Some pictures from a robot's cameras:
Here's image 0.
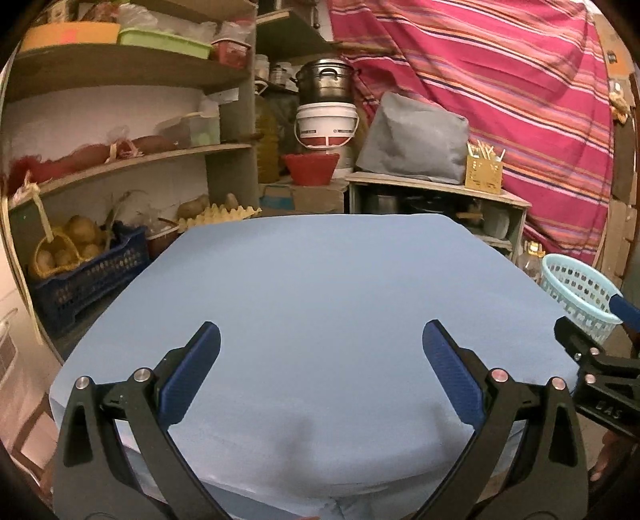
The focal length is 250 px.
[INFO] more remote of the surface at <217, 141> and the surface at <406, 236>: The surface at <217, 141>.
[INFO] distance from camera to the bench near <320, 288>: 34.8 cm.
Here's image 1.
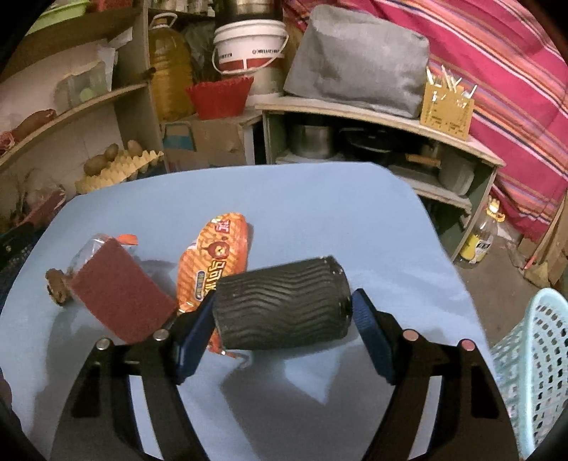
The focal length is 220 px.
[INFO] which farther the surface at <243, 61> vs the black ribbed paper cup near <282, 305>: The surface at <243, 61>.
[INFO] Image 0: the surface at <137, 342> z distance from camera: 23.2 cm.
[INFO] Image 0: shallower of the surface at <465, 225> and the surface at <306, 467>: The surface at <306, 467>.
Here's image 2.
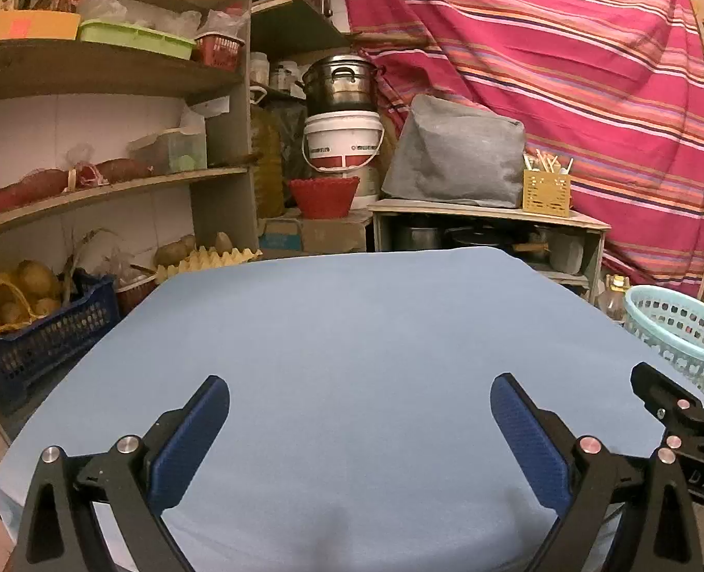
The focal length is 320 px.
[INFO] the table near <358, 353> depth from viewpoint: 32.9 cm.
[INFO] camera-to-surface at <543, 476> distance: 6.5 cm.
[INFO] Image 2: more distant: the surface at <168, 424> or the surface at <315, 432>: The surface at <315, 432>.
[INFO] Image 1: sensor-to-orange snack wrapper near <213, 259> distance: 19.9 cm.
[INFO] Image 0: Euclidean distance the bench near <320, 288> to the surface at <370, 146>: 93.4 cm.
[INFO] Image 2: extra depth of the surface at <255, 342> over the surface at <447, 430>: 14.1 cm.
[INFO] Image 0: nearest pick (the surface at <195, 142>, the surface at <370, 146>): The surface at <195, 142>.
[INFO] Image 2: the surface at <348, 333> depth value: 37.0 cm.
